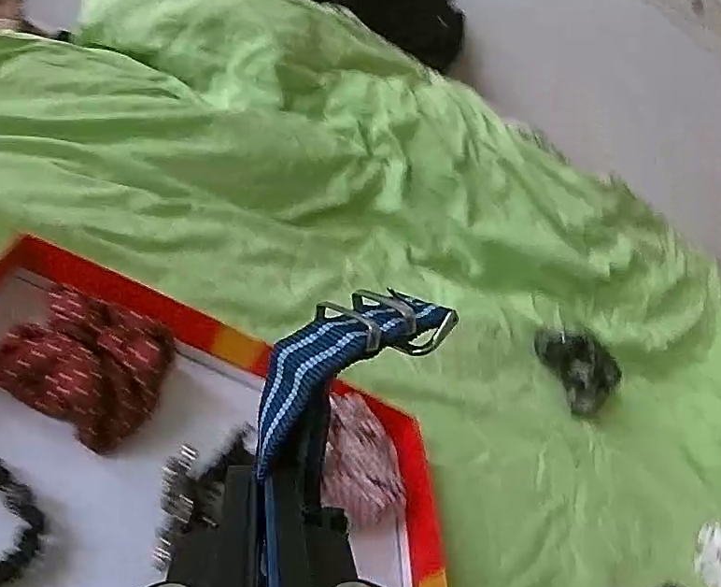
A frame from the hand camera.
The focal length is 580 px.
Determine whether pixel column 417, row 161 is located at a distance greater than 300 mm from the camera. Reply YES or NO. YES
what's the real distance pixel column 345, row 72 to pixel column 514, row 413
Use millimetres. 402 mm
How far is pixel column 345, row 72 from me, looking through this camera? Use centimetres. About 61.3 cm from the camera.
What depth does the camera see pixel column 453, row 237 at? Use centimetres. Close to 60.5 cm.
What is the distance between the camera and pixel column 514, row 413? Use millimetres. Approximately 474 mm.
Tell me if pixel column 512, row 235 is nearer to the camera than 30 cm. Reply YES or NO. NO
